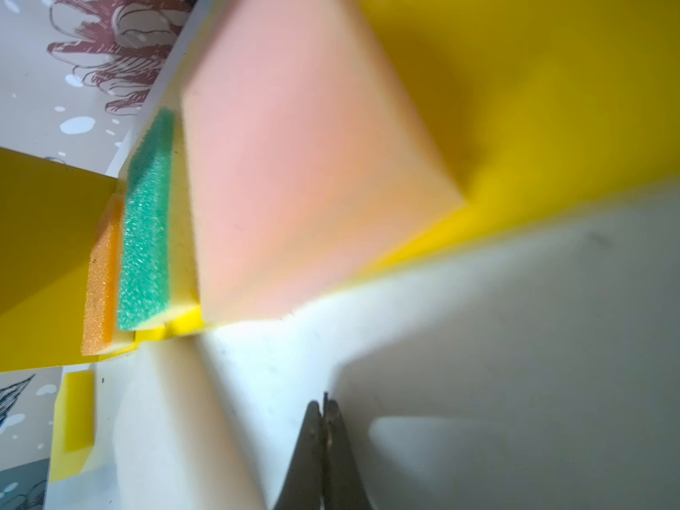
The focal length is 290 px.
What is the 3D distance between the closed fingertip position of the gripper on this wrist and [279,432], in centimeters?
3.3

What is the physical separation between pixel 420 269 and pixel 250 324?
0.089 meters

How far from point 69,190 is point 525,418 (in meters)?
0.412

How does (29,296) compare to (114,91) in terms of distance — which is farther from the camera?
(114,91)

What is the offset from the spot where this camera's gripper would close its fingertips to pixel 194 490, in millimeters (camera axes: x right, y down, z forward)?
(-52, 39, 17)

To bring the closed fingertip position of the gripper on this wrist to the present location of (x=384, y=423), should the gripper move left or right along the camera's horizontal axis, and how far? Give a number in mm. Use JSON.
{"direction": "right", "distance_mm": 20}

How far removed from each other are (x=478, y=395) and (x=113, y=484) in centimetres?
32.4

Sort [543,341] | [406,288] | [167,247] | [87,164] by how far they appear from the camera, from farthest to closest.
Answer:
[87,164] → [167,247] → [406,288] → [543,341]

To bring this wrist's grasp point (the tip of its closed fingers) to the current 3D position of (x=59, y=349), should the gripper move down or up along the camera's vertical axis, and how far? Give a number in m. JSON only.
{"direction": "down", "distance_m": 0.036}

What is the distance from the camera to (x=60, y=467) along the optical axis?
0.953ft

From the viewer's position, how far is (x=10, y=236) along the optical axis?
24.9 centimetres

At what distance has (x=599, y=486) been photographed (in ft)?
0.190

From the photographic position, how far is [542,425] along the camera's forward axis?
0.064 meters

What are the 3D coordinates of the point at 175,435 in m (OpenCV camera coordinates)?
(-0.074, 0.076, 0.125)

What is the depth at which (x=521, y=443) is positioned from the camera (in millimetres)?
66

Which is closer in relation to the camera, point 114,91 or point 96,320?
point 96,320

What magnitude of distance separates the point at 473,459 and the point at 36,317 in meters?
0.366

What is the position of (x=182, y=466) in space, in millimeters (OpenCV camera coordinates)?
(-66, 83, 118)

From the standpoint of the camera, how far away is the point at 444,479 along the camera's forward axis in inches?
2.95

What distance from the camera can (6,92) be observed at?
35.4 centimetres

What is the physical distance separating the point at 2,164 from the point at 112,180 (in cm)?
8.9

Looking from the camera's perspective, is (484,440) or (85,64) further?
(85,64)

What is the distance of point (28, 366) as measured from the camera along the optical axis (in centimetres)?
24.2

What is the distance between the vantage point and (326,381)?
4.05 inches

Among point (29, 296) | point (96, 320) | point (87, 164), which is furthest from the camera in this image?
point (87, 164)

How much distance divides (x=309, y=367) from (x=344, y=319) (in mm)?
24

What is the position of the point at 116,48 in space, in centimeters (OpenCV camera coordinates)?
(-26.7, -23.0, 32.1)
